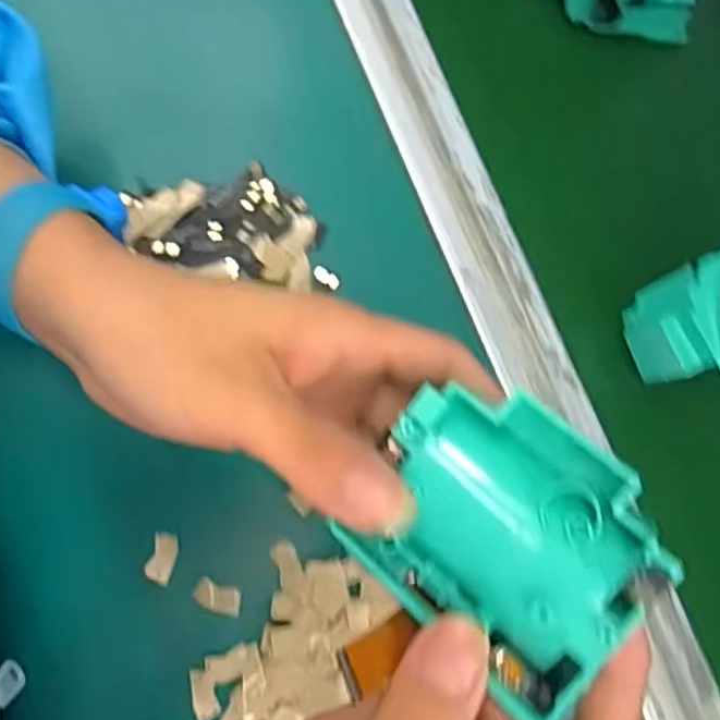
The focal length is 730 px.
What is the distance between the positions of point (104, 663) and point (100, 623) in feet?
0.055

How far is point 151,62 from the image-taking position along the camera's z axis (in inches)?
16.92

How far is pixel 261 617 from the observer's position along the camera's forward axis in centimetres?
33.2

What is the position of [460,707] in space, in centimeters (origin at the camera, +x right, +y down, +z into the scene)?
(2.3, 8.1, 18.2)

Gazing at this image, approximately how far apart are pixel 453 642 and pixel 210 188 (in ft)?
0.795

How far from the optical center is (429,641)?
188 millimetres

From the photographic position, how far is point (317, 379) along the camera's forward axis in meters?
0.213

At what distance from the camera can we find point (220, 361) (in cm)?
19.9

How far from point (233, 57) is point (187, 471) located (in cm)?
25.5

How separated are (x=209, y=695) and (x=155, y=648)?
0.031 metres

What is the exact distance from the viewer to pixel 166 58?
1.405 feet

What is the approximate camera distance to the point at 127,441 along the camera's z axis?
342 millimetres

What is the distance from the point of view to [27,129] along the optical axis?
26.9 centimetres

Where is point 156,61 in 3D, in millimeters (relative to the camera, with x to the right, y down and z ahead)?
(-128, -187, 429)

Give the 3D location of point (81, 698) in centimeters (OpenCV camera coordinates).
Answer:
(-12.4, 14.6, 32.9)

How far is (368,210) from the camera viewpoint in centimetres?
47.1
